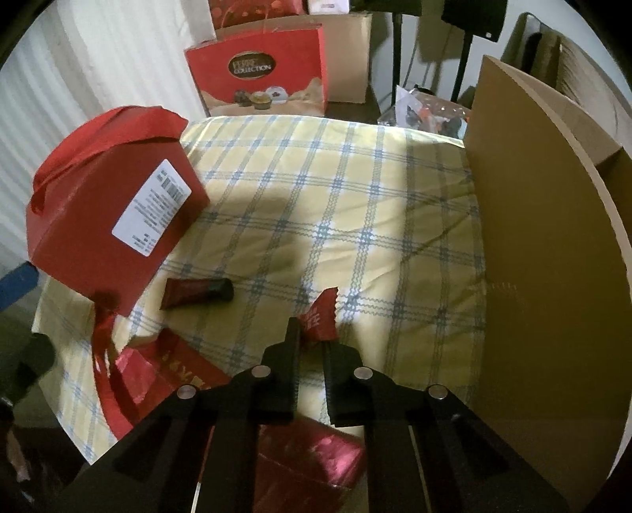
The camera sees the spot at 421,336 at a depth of 129 mm.
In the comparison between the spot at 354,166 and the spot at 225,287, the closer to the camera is the spot at 225,287.
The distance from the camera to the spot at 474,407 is 104 mm.
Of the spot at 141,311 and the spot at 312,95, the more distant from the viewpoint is the spot at 312,95.
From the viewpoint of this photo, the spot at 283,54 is 379 mm away.
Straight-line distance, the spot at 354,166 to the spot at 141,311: 207 mm.
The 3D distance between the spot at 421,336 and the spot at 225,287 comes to 121 mm.
